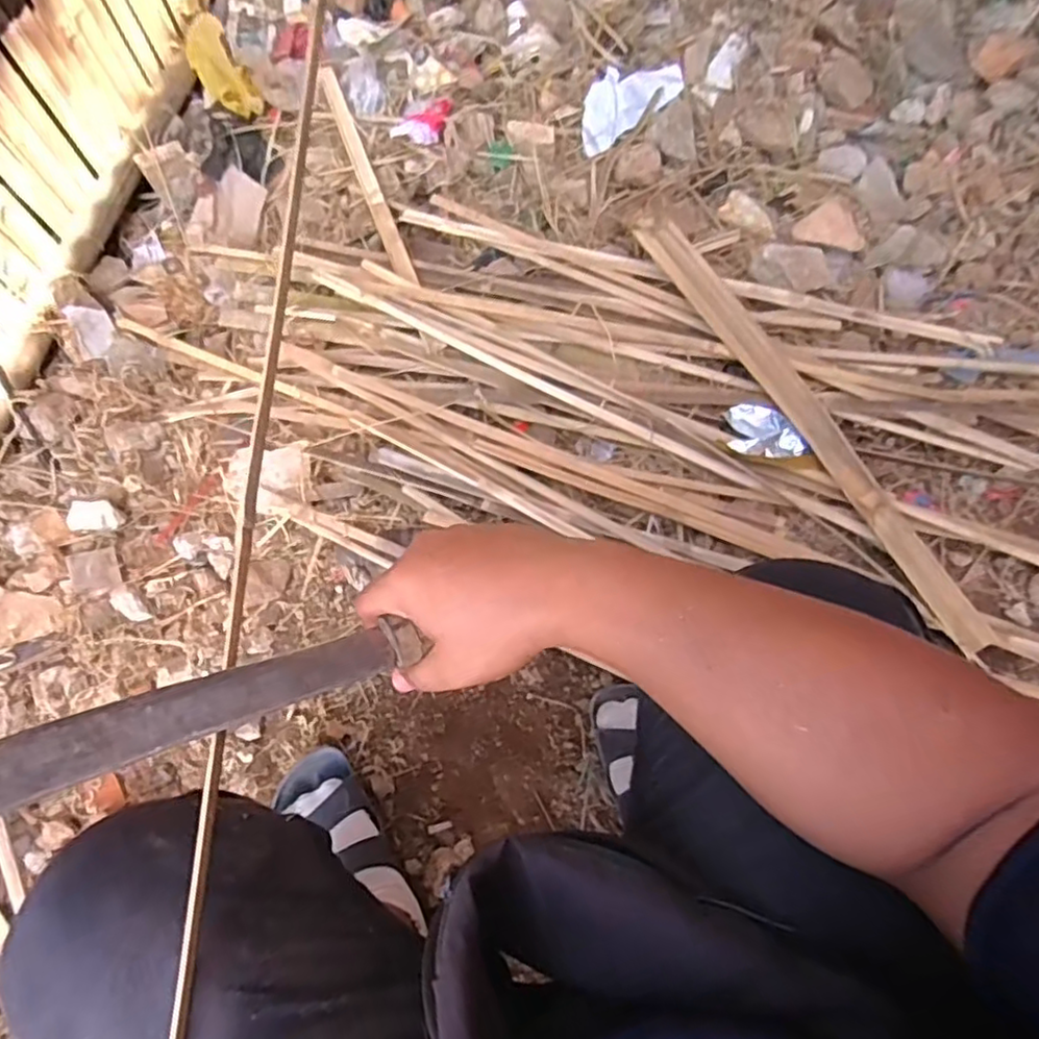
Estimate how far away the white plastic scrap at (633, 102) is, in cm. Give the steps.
Opposite edges: (581, 140), (679, 65)
Actual size ~ 18.2 cm
Size in pixels = sqrt((679 - 581)**2 + (140 - 65)**2) = 123 px
Focal length ~ 680 px
Depth = focal length * actual size / size in pixels = 680 * 18.2 / 123 = 100.6 cm
